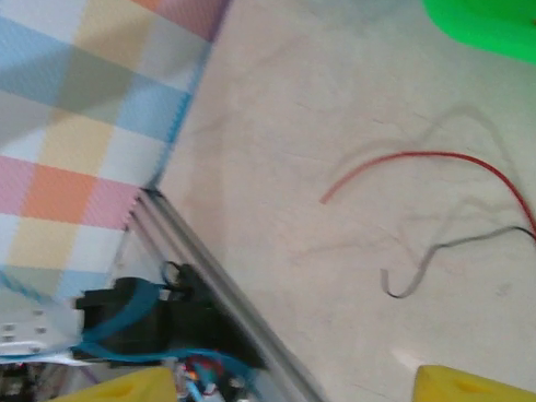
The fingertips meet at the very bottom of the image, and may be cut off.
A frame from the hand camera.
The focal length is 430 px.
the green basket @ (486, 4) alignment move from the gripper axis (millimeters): right by 122 and up by 80
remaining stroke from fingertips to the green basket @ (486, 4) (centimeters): 23.1
